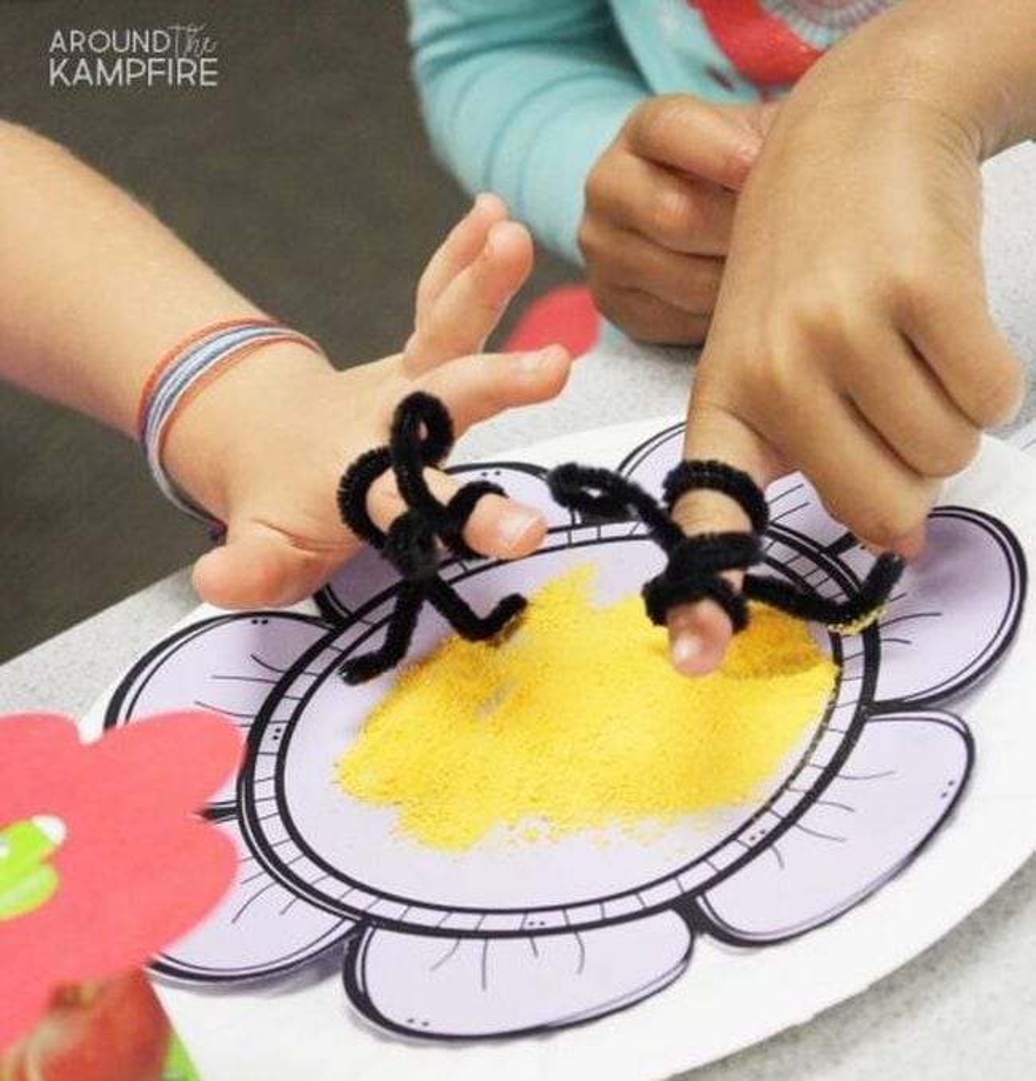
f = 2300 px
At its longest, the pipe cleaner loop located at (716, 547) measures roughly 69 mm.
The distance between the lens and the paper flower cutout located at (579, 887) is 410 mm.
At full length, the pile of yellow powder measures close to 97 mm.
